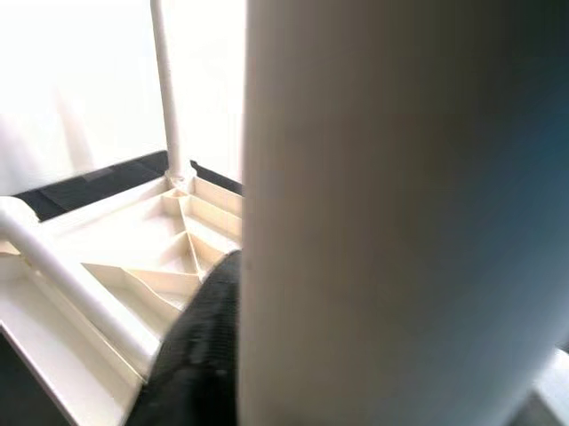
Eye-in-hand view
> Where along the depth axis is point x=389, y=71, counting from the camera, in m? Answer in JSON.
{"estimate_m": 0.043}
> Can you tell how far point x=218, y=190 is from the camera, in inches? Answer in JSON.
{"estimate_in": 20.6}
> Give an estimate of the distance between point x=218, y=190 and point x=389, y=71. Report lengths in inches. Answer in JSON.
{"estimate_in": 19.4}
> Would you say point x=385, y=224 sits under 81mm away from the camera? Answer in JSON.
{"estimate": true}
